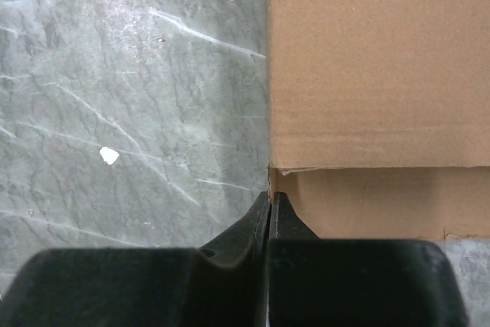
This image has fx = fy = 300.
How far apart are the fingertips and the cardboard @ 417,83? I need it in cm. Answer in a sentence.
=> The Euclidean distance from the gripper fingertips to the cardboard @ 417,83 is 8.3 cm.
